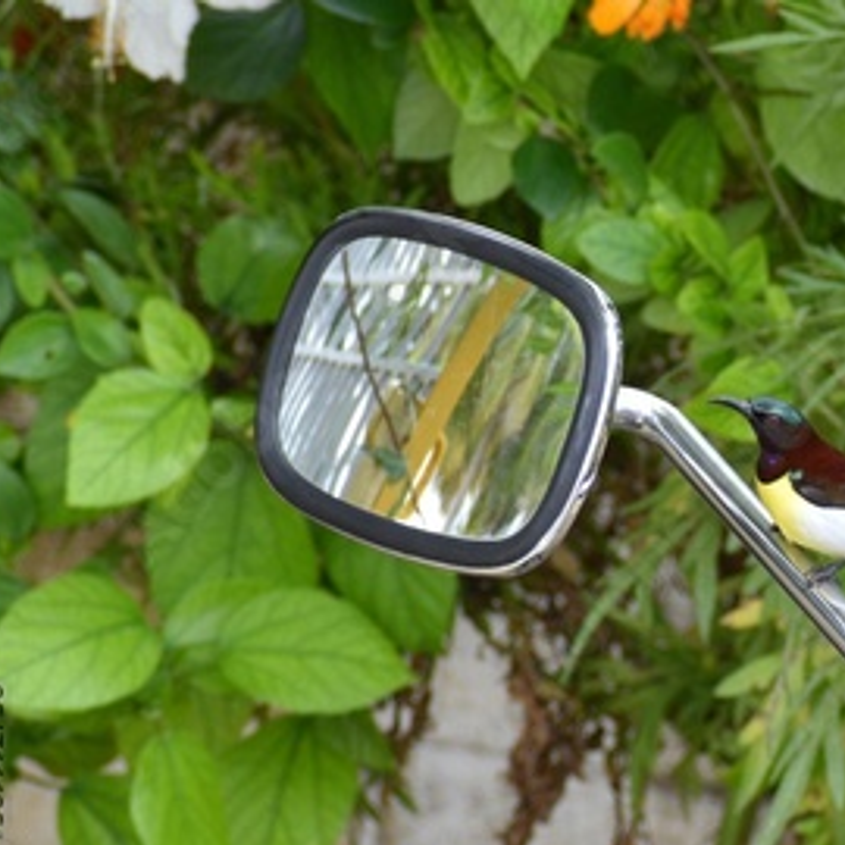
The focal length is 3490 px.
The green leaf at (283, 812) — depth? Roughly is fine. approximately 193 centimeters
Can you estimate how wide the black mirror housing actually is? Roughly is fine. approximately 12 centimeters
